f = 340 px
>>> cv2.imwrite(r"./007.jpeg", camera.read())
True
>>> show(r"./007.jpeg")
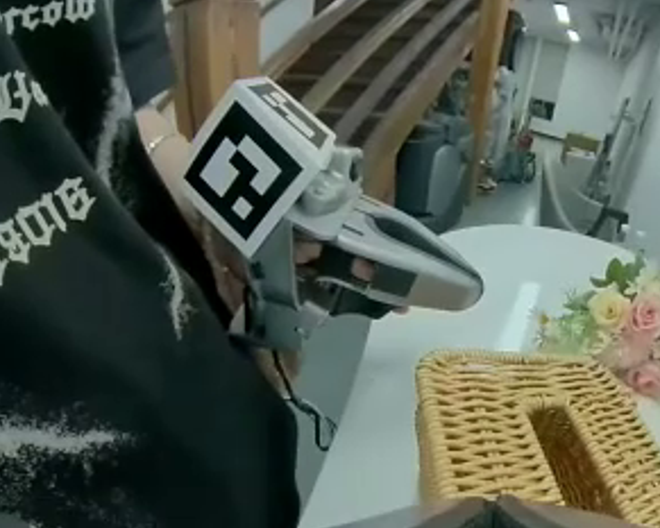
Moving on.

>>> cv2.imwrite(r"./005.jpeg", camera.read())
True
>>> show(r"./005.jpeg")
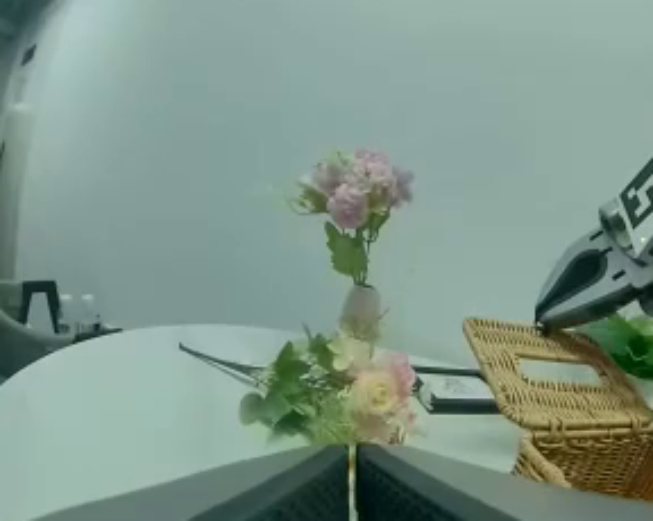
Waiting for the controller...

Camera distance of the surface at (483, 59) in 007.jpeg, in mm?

2259

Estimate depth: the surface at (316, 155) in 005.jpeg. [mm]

727

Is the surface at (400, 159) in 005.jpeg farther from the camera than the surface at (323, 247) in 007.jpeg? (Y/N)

Y

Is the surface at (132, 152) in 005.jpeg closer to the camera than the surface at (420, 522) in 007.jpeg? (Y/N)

N

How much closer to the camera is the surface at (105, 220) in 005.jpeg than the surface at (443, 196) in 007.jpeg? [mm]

989

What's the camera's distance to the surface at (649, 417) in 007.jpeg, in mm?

202

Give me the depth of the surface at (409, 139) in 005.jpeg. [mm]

630

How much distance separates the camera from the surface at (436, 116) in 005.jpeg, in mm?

605

